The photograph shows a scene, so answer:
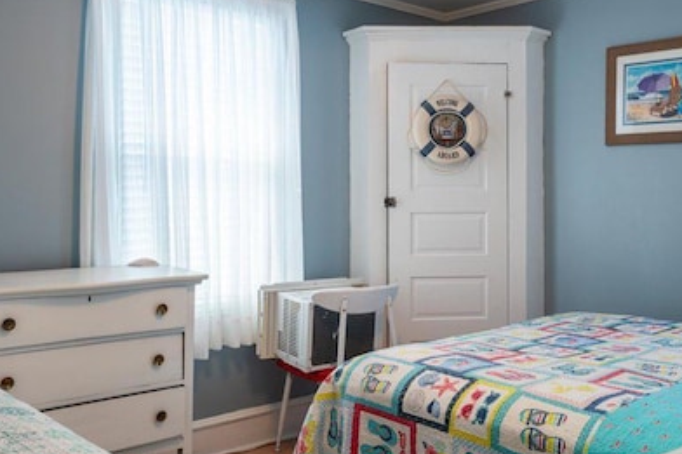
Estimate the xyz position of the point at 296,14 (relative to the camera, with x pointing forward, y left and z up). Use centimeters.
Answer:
(388, 23, 113)

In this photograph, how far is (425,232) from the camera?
404 centimetres

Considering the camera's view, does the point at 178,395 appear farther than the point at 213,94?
No

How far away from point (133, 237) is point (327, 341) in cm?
103

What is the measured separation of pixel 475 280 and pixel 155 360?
196 centimetres

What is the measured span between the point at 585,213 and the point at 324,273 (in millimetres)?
1507

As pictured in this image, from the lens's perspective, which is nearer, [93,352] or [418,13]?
[93,352]

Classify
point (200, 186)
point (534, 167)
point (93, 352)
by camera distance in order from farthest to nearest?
point (534, 167) > point (200, 186) > point (93, 352)

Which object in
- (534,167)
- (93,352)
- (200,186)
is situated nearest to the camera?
(93,352)

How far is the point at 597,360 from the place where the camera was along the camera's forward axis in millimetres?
2176

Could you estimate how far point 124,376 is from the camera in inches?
106

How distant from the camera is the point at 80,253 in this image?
3169 mm

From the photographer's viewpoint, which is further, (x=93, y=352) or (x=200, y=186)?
(x=200, y=186)

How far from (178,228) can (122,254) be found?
279 millimetres

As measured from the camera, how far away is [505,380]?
1.98 metres

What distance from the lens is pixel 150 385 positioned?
278 cm

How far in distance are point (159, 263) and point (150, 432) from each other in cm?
82

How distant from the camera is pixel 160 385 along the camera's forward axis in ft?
9.21

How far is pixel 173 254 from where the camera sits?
3373 millimetres

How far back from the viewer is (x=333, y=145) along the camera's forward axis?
4.07 meters

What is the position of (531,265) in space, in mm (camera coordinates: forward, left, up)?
(4058, -1090, -219)

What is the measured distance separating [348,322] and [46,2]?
6.45 feet

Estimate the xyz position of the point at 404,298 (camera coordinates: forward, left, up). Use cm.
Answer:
(403, -36, -40)
